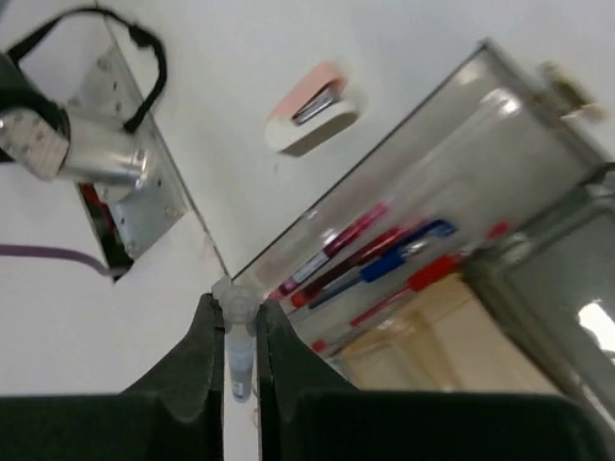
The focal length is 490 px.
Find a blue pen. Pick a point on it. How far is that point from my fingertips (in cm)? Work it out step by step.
Where the fingertips would meet: pixel (243, 307), depth ≈ 14.9 cm
Blue pen: pixel (436, 230), depth ≈ 29.3 cm
Forward = object depth − fingertip depth = 29.3 − 14.9 = 14.4 cm
Right of the fingertips ≈ 11.4 cm
Down from the fingertips ≈ -2.6 cm
Distance = √(forward² + right² + down²) = √(14.4² + 11.4² + (-2.6)²) = 18.5 cm
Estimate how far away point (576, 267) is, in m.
0.252
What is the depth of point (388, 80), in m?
0.318
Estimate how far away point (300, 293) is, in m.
0.351
